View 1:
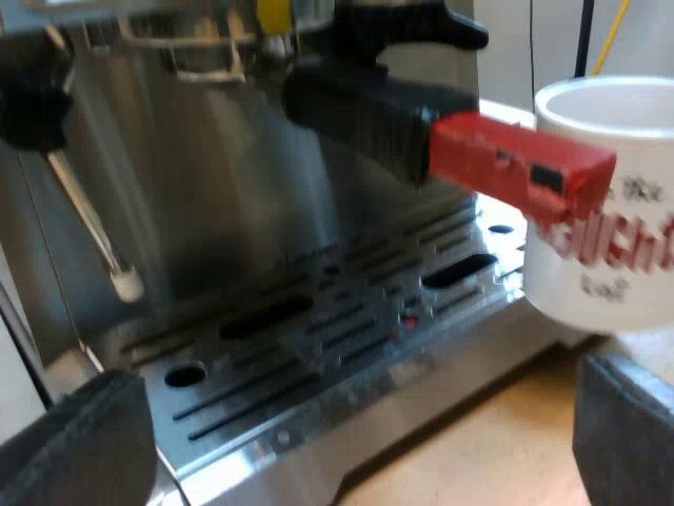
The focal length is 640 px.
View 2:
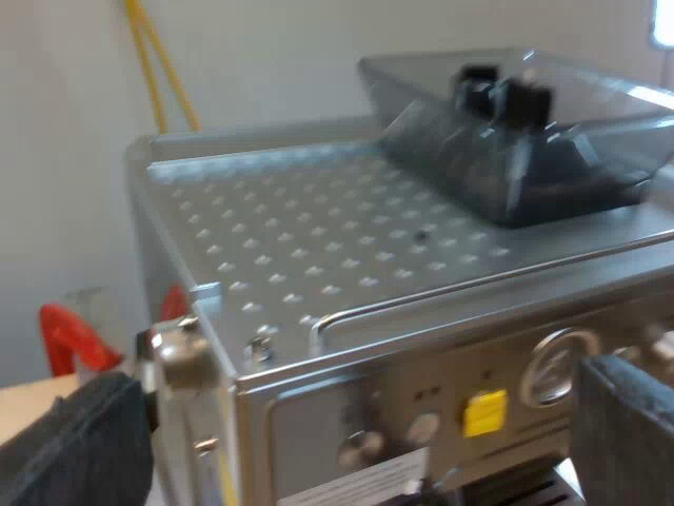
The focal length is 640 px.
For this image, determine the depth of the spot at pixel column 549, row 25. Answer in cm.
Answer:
90.2 centimetres
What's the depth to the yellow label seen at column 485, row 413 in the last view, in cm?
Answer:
28.1 centimetres
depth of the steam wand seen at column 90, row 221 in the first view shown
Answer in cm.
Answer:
30.3 centimetres
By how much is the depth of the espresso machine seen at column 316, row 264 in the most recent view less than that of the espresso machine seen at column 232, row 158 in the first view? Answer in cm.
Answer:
4.9 centimetres
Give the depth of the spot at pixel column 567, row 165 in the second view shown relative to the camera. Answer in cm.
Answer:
32.7 centimetres
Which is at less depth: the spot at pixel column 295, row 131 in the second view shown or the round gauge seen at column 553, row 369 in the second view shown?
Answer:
the round gauge seen at column 553, row 369 in the second view shown
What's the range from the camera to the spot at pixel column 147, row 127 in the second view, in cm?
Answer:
72.1 centimetres
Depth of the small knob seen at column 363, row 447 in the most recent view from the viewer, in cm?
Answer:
26.0 centimetres
